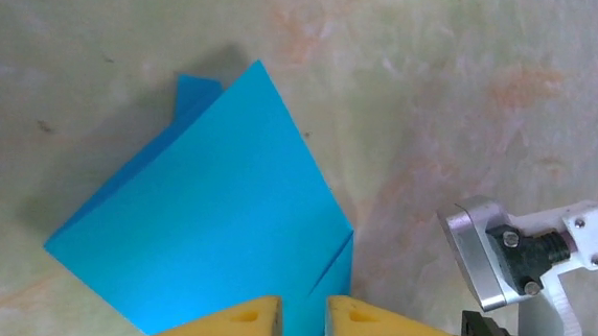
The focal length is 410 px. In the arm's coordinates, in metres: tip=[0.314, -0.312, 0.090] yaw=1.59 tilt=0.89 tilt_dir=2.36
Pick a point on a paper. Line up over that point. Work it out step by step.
Paper: pixel (216, 224)
Going straight down, the gripper lands at: (180, 252)
Offset right in the image ≈ 0.014 m
Offset up in the image ≈ 0.010 m
Image right, in the arm's axes = (cos(yaw), sin(yaw)) = (cos(1.59), sin(1.59)) = (-0.019, 1.000)
Image up, in the arm's axes = (-sin(yaw), cos(yaw)) = (-1.000, -0.019)
Move = offset right × image right + offset up × image up = 0.014 × (-0.019, 1.000) + 0.010 × (-1.000, -0.019) = (-0.010, 0.014) m
Target = tip + move = (0.314, -0.312) + (-0.010, 0.014) = (0.304, -0.298) m
Distance to move = √((-0.010)² + 0.014²) = 0.017 m
Lined up already (within 0.02 m)? 0.017 < 0.02, so yes
